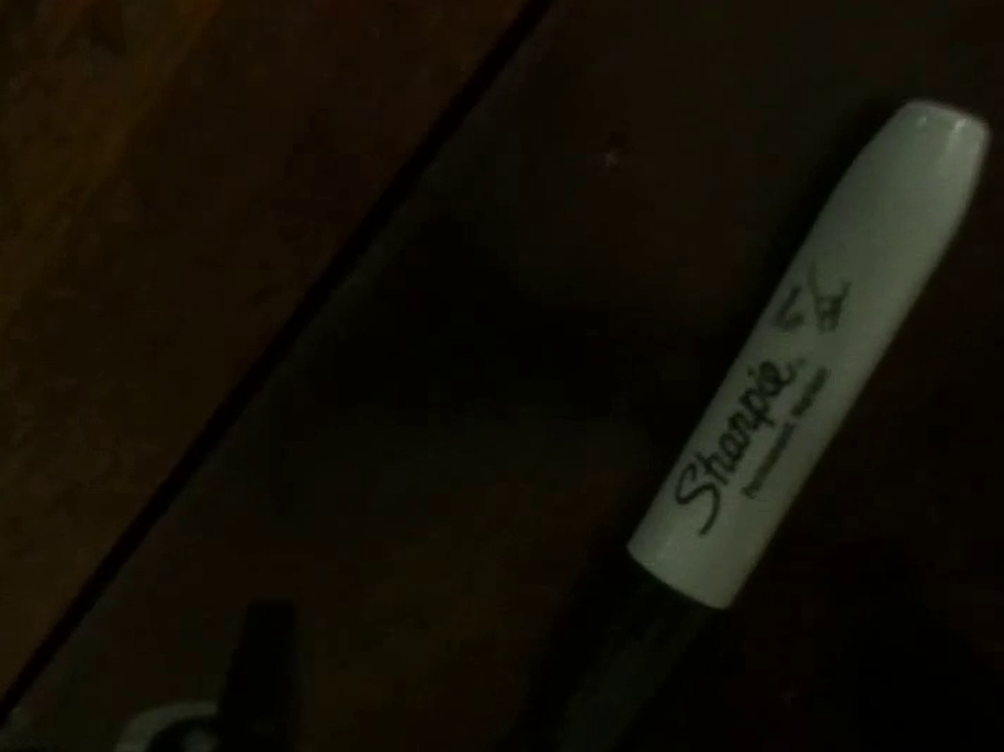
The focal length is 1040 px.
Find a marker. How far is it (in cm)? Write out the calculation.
Pixel: (895, 209)
Endpoints: (703, 419), (805, 480)
Size in pixels = sqrt((805 - 703)**2 + (480 - 419)**2) = 119 px
Physical size ~ 2.0 cm
Depth = focal length * physical size / size in pixels = 1040 * 2.0 / 119 = 17.5 cm
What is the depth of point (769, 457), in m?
0.18
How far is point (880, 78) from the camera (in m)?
0.17
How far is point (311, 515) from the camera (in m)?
0.19
